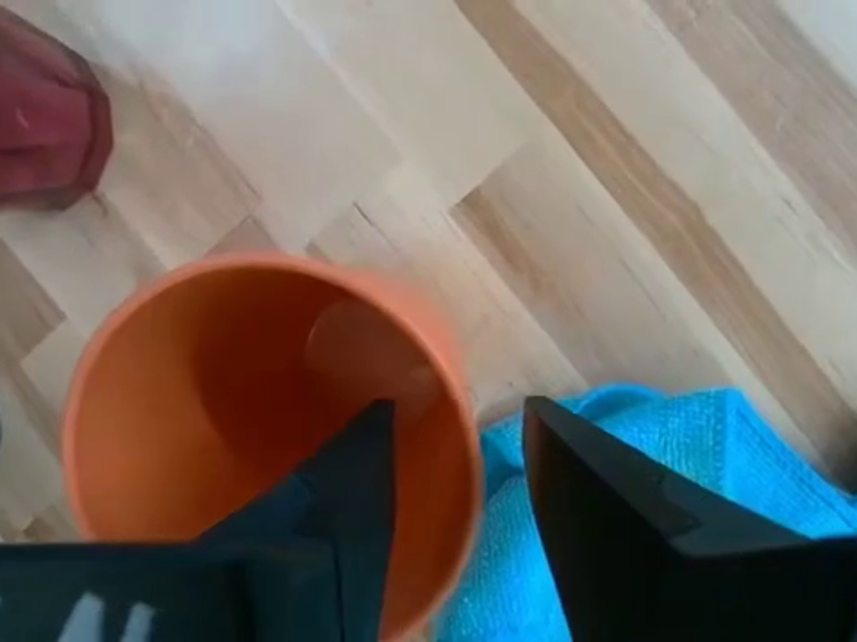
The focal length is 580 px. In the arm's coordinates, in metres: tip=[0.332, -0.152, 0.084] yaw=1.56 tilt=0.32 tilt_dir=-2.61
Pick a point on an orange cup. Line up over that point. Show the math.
Orange cup: at (259, 411)
Where the gripper would land: (488, 353)
Gap right in the image ≈ -0.067 m
Gap up in the image ≈ -0.015 m
Image right, in the arm's axes = (cos(yaw), sin(yaw)) = (cos(1.56), sin(1.56)) = (0.011, 1.000)
Image up, in the arm's axes = (-sin(yaw), cos(yaw)) = (-1.000, 0.011)
Move = gap right × image right + gap up × image up = -0.067 × (0.011, 1.000) + (-0.015) × (-1.000, 0.011) = (0.014, -0.067) m
Target = tip + move = (0.332, -0.152) + (0.014, -0.067) = (0.346, -0.219) m
Distance to move = √(0.014² + (-0.067)²) = 0.068 m
Lined up before the move (within 0.02 m)? 0.068 ≥ 0.02, so no
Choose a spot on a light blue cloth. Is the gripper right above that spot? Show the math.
Light blue cloth: at (673, 439)
Where the gripper would land: (488, 353)
Gap right in the image ≈ 0.056 m
Gap up in the image ≈ -0.022 m
Image right, in the arm's axes = (cos(yaw), sin(yaw)) = (cos(1.56), sin(1.56)) = (0.011, 1.000)
Image up, in the arm's axes = (-sin(yaw), cos(yaw)) = (-1.000, 0.011)
Move = gap right × image right + gap up × image up = 0.056 × (0.011, 1.000) + (-0.022) × (-1.000, 0.011) = (0.023, 0.056) m
Target = tip + move = (0.332, -0.152) + (0.023, 0.056) = (0.355, -0.096) m
Distance to move = √(0.023² + 0.056²) = 0.061 m
Lined up (within 0.02 m)? 0.061 ≥ 0.02, so no
